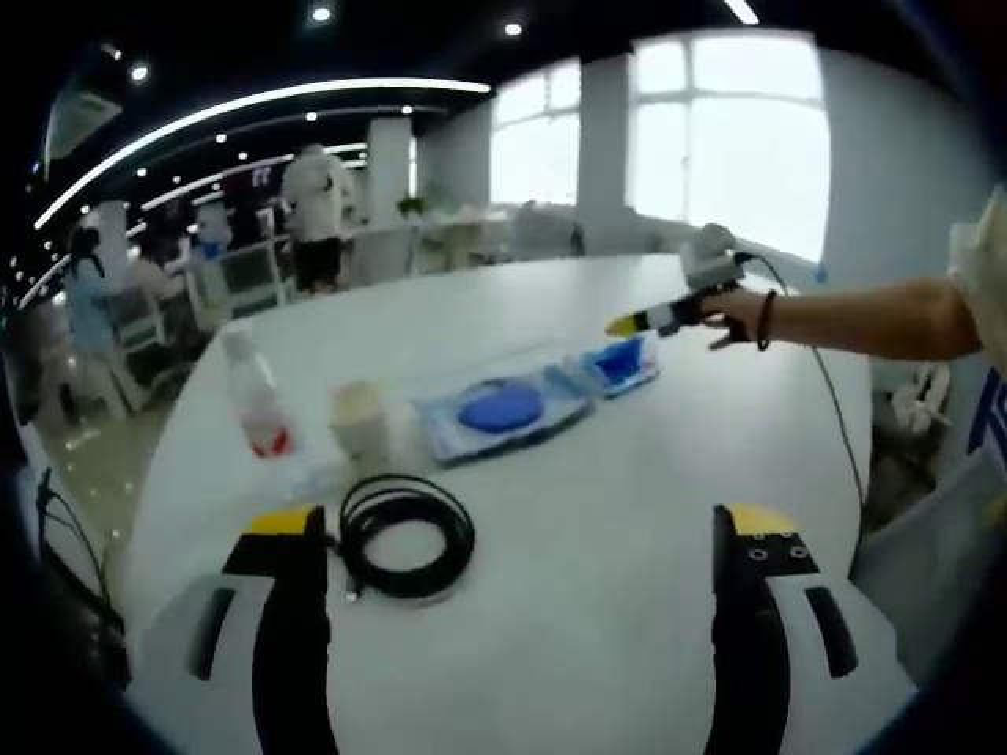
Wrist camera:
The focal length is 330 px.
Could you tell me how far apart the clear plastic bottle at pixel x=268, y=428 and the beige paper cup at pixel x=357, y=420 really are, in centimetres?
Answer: About 8.2 cm
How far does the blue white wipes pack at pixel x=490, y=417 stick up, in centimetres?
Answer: About 1.6 cm
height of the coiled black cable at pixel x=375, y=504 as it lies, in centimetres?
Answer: About 1.9 cm
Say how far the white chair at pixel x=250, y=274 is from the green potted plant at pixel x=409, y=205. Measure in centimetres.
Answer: About 196.5 cm
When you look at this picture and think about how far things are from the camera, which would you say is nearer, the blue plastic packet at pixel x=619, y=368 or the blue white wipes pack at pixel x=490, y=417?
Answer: The blue white wipes pack
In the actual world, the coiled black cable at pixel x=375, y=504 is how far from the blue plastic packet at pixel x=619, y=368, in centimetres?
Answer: About 36.7 cm
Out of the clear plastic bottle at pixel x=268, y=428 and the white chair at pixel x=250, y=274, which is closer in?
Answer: The clear plastic bottle
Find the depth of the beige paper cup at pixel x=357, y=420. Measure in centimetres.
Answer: About 26.1 cm
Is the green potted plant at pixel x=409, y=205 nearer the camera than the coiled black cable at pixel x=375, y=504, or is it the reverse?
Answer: The coiled black cable
